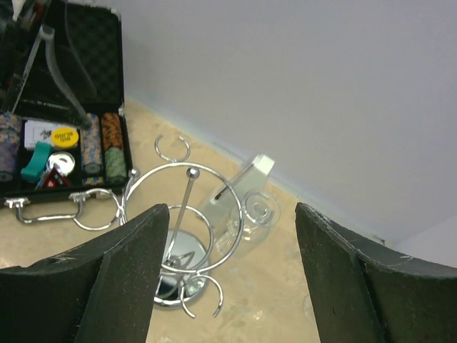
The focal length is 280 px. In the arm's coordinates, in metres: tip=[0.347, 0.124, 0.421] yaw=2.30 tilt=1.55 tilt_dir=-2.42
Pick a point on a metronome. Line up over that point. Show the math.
Metronome: pixel (45, 80)
Going straight down, the gripper lands at: (162, 334)
Offset right in the image ≈ -0.176 m
Offset up in the image ≈ 0.174 m
Image right, in the arm's axes = (cos(yaw), sin(yaw)) = (cos(2.30), sin(2.30)) = (-0.666, 0.746)
Image up, in the arm's axes = (-sin(yaw), cos(yaw)) = (-0.746, -0.666)
Move = offset right · image right + offset up · image up = -0.176 · (-0.666, 0.746) + 0.174 · (-0.746, -0.666) = (-0.013, -0.247) m
New position = tip + move = (0.347, 0.124) + (-0.013, -0.247) = (0.334, -0.123) m
Distance to move = √((-0.013)² + (-0.247)²) = 0.247 m
Lined up already (within 0.02 m)? 0.247 ≥ 0.02, so no
